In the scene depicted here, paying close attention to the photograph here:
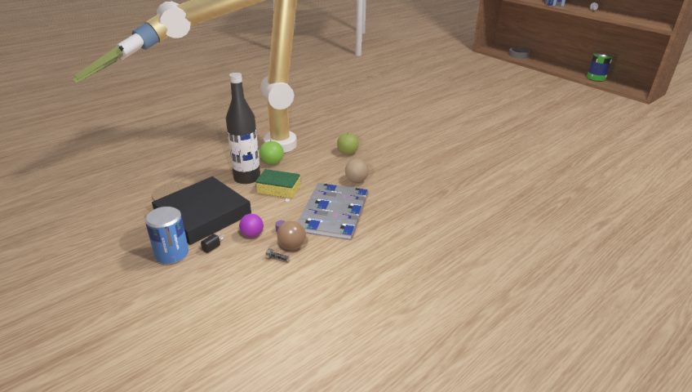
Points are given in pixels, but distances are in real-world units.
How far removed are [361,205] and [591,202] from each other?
2.039 feet

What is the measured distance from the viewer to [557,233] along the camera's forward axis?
47.22 inches

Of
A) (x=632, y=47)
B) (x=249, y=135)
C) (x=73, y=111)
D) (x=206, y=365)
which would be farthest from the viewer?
(x=632, y=47)

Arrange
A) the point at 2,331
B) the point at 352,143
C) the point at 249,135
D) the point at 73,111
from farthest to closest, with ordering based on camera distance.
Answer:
1. the point at 73,111
2. the point at 352,143
3. the point at 249,135
4. the point at 2,331

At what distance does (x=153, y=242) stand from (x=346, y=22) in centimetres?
211.8

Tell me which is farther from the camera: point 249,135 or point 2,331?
point 249,135

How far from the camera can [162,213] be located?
3.471ft

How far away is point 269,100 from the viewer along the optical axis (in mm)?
1411

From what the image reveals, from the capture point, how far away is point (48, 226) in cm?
119.3

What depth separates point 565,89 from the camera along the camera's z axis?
1995mm

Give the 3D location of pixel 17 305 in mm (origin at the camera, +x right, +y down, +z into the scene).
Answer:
(-657, 218, 980)

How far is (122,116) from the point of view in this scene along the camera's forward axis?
5.652ft

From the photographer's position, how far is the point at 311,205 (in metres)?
1.259

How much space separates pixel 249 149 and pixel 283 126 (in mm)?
208

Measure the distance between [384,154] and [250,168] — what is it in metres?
0.424

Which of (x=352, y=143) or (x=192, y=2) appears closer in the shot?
(x=192, y=2)

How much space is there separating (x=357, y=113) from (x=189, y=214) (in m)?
0.802

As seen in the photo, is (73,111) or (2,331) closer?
(2,331)

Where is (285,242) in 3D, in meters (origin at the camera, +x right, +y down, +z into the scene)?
(-0.136, 0.103, 1.096)

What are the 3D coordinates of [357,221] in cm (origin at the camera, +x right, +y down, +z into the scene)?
(3.0, 6.4, 122.2)

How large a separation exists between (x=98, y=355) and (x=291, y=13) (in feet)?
3.100

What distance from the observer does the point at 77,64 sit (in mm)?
2158

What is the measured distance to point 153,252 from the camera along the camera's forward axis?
1080mm
